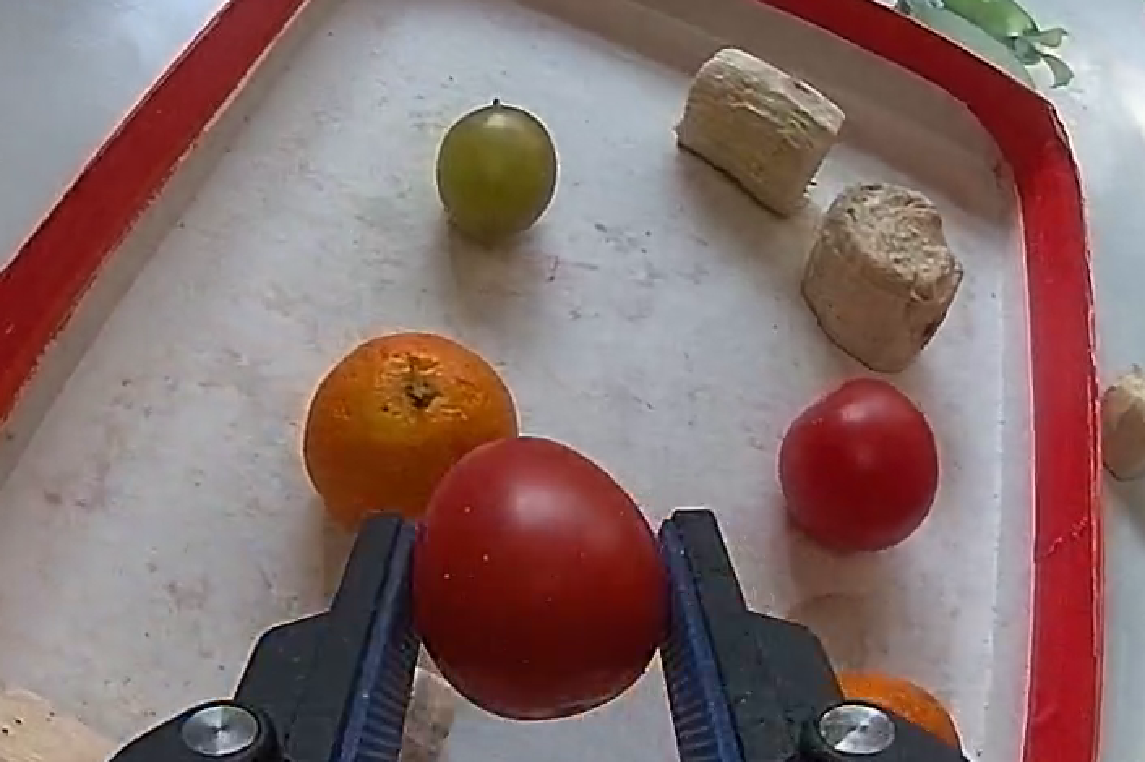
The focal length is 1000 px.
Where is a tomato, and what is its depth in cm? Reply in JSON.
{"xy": [534, 561], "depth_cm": 10.4}
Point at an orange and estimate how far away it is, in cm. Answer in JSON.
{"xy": [399, 407], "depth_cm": 15.5}
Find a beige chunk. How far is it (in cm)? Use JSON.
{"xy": [876, 282], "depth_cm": 20.6}
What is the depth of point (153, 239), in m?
0.193
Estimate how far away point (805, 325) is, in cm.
22.3
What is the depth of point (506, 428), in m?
0.164
